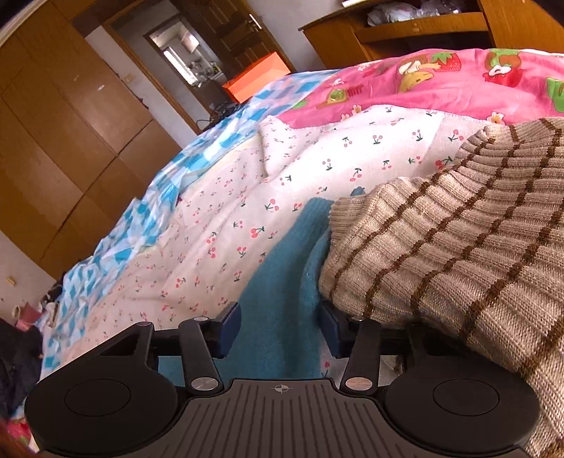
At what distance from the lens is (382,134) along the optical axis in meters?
0.237

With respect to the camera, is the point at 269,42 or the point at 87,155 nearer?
the point at 87,155

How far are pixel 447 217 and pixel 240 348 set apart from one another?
16.2 centimetres

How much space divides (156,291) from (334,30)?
1258 millimetres

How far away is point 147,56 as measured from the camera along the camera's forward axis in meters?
2.530

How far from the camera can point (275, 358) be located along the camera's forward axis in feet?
0.531

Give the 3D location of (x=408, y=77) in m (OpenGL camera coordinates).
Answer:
(0.175, 0.233, -0.284)

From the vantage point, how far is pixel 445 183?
4.76 inches

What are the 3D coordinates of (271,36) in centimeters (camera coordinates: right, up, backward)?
(-10.2, 170.6, -167.5)

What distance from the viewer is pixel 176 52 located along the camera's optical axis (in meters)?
3.144

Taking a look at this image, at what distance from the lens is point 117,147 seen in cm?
164.6

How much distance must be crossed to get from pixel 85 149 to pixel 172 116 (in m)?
0.859

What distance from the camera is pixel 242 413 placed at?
0.157 feet

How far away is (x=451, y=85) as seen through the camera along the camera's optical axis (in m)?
0.218

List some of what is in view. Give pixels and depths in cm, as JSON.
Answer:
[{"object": "striped knit", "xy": [458, 253], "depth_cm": 9.2}]

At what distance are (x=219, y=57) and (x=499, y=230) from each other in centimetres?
310.1

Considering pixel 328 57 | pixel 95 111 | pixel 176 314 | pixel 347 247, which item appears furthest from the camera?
pixel 95 111

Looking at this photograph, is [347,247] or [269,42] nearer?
[347,247]
